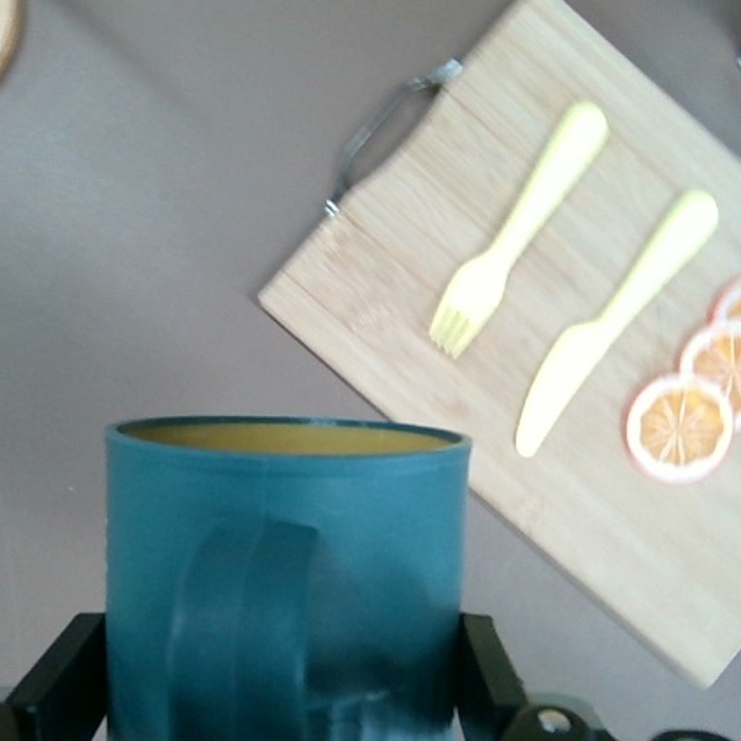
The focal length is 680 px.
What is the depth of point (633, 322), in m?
0.374
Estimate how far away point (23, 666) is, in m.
0.368
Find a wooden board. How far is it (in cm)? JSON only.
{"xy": [692, 564], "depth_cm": 37.5}
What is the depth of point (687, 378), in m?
0.369
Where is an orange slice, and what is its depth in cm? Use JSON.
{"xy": [680, 417], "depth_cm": 36.9}
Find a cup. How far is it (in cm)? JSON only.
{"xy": [287, 552], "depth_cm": 10.2}
